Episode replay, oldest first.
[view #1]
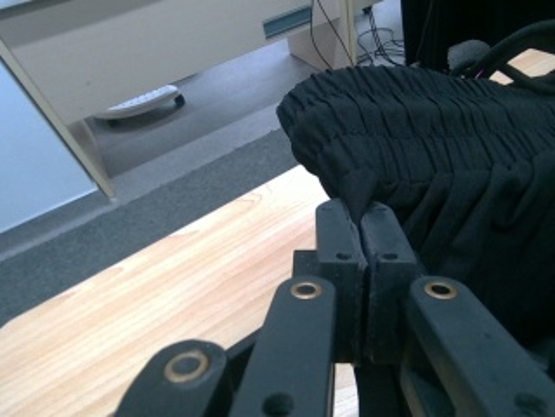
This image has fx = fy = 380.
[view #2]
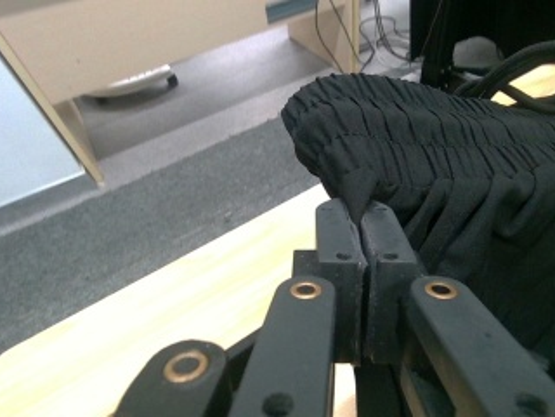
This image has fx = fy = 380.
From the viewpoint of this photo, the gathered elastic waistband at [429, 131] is 0.16 metres away.
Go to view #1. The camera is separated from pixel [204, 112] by 1.79 metres.
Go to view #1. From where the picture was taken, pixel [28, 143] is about 1.25 metres away.
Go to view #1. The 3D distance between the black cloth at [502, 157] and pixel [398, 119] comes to 0.05 metres.
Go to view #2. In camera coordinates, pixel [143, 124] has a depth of 1.63 metres.
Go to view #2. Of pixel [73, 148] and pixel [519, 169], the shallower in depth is pixel [519, 169].
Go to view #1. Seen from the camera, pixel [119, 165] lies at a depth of 1.62 metres.
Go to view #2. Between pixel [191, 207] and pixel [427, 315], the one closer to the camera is pixel [427, 315].
